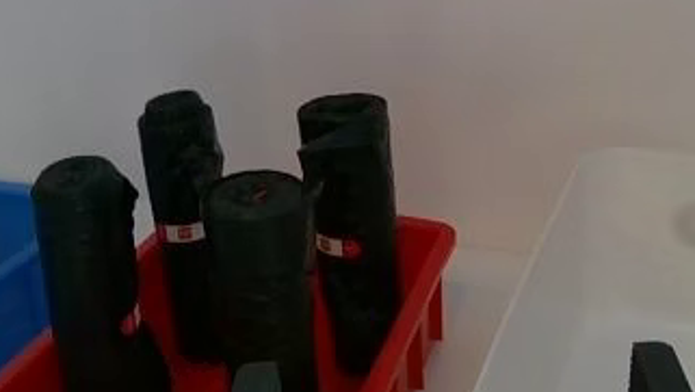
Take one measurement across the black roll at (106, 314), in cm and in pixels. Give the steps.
True size ≈ 3.6 cm
Edges: (53, 324), (138, 309)
Size in pixels = √((138 − 53)² + (324 − 309)²) = 86 px
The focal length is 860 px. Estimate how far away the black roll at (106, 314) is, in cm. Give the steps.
Depth = focal length × true size / size in pixels = 860 × 3.6 / 86 = 36.0 cm
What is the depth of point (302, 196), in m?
0.353
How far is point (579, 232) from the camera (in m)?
0.485
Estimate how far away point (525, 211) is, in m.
0.602
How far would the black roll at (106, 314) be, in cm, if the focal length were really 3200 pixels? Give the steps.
Depth = focal length × true size / size in pixels = 3200 × 3.6 / 86 = 134.0 cm
